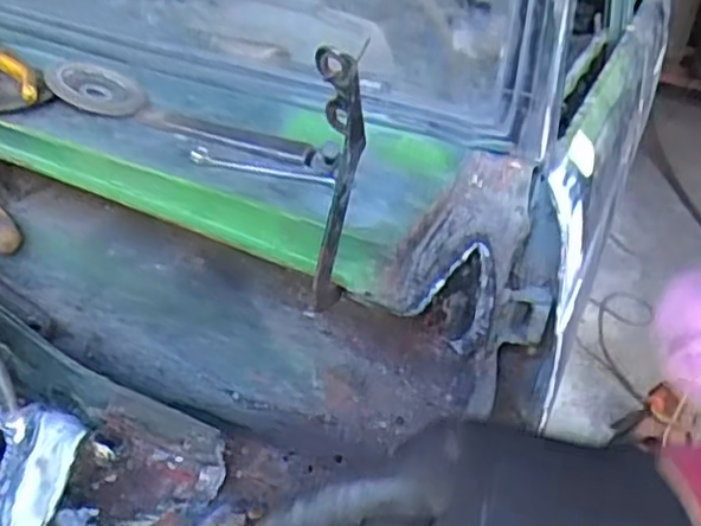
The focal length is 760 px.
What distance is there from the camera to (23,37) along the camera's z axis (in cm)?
70.1

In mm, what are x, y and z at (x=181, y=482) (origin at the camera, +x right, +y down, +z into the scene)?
(-98, 127, 441)

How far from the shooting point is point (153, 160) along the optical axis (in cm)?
57.7

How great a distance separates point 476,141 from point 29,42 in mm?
419

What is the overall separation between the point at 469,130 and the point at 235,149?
8.42 inches

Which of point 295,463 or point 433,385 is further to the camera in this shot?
point 433,385

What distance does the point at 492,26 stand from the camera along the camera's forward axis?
741 mm

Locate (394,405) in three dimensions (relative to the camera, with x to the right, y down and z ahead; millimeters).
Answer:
(36, 115, 614)

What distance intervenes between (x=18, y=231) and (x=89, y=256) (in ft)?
0.188

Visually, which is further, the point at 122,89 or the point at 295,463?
the point at 122,89

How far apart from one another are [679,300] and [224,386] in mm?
1402

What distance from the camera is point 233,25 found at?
70.9 centimetres

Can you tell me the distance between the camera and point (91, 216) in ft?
2.167

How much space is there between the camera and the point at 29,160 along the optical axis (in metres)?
0.587

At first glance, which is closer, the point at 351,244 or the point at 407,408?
the point at 351,244

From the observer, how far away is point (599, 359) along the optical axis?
2.236 m

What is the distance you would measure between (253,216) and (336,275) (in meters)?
0.076

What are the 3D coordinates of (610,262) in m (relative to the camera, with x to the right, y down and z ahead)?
(0.948, -0.002, 2.772)

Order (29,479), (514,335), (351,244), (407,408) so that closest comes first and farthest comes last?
(29,479), (351,244), (407,408), (514,335)

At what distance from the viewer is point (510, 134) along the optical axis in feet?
2.246

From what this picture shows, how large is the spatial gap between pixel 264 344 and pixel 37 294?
0.181 meters

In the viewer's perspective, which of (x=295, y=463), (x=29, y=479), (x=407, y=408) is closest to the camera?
(x=29, y=479)

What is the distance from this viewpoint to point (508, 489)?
29.3 cm
